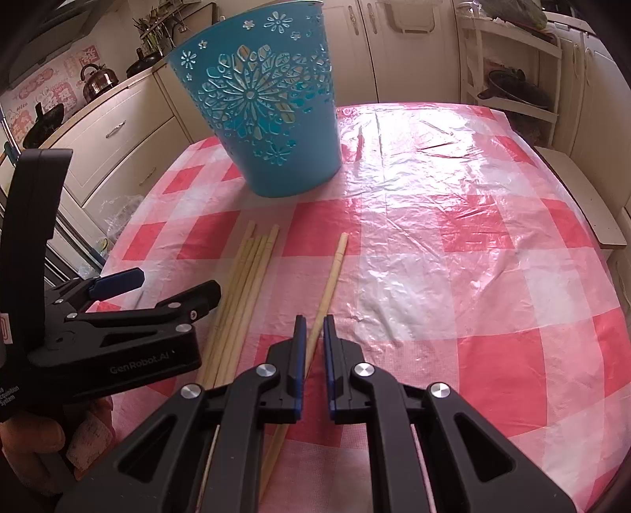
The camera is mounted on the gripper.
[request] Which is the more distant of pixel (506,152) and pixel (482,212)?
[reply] pixel (506,152)
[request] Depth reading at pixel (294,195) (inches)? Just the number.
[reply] 8.2
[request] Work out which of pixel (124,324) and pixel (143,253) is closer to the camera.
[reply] pixel (124,324)
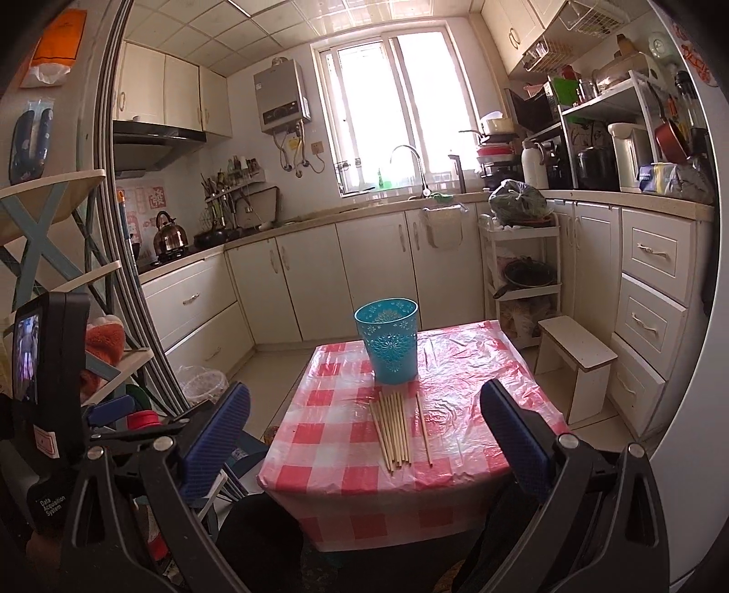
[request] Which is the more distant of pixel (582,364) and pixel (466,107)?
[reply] pixel (466,107)
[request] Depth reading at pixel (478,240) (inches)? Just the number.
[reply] 52.8
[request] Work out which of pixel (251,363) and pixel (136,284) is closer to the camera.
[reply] pixel (136,284)
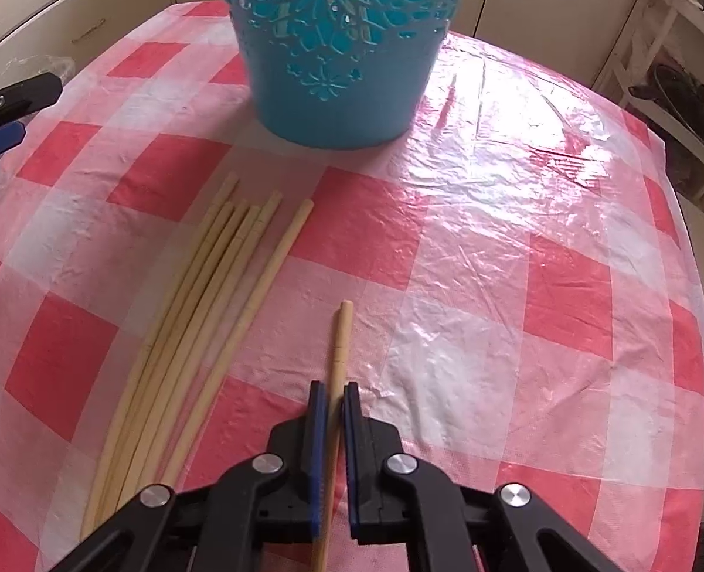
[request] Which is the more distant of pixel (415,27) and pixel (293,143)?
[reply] pixel (293,143)
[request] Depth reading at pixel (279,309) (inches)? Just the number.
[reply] 5.6
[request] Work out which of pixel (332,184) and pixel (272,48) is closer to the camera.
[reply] pixel (272,48)
